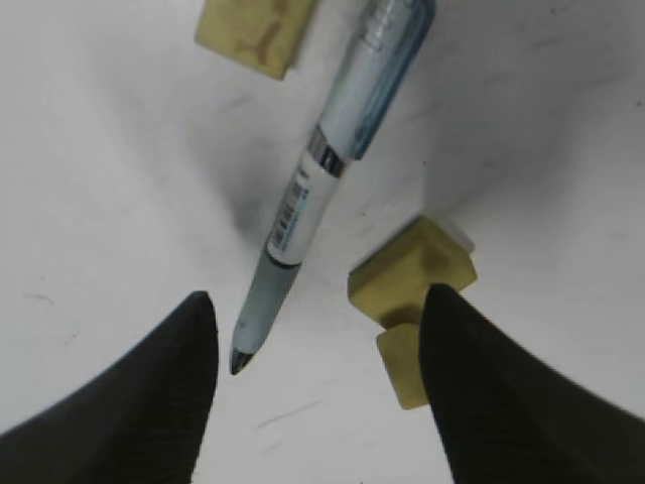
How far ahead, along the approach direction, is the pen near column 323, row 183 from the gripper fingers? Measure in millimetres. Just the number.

29

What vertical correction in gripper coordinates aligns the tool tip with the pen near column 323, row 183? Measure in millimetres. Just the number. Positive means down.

-27

